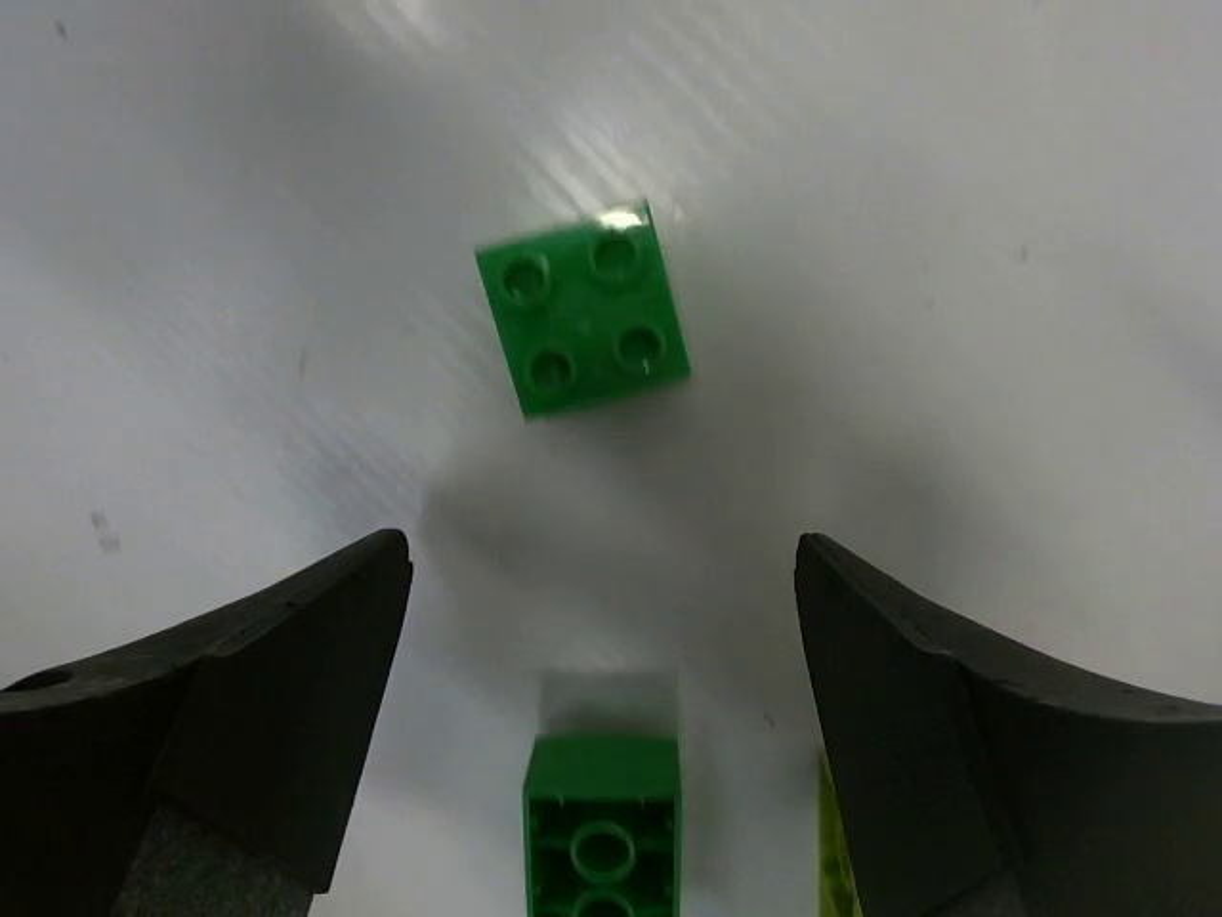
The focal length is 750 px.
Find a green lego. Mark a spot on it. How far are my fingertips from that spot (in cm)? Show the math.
Where the fingertips would meet: at (598, 549), depth ≈ 14.9 cm
Green lego: at (579, 291), depth ≈ 13.0 cm
Ahead = object depth - fingertip depth = 13.0 - 14.9 = -1.9 cm
Right of the fingertips ≈ -0.2 cm
Down from the fingertips ≈ -4.7 cm
Straight-line distance = sqrt(ahead^2 + right^2 + down^2) = sqrt((-1.9)^2 + (-0.2)^2 + (-4.7)^2) = 5.1 cm
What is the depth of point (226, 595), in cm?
16.4
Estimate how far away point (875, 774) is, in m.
0.10
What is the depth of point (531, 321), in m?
0.13
